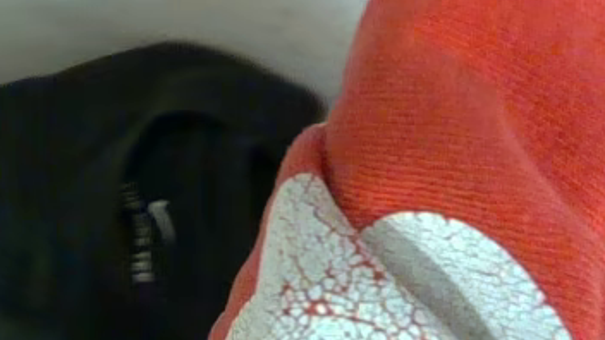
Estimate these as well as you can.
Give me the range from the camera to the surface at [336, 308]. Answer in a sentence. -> The distance from the camera to the surface at [336, 308] is 7.0 cm.
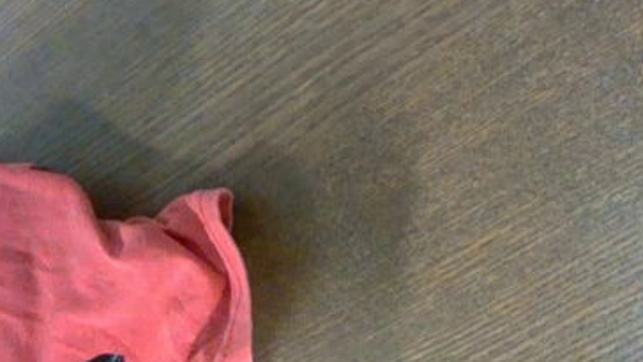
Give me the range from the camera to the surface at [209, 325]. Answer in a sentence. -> The distance from the camera to the surface at [209, 325] is 20.8 cm.
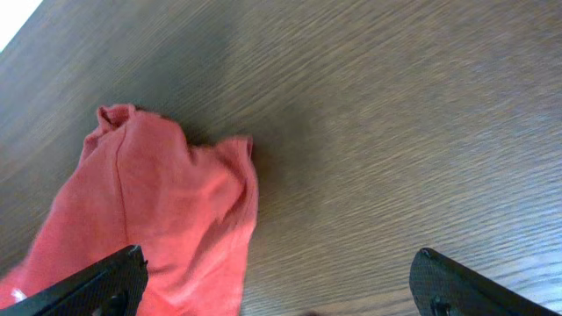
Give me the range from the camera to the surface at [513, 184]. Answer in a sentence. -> The distance from the camera to the surface at [513, 184] is 15.1 cm.
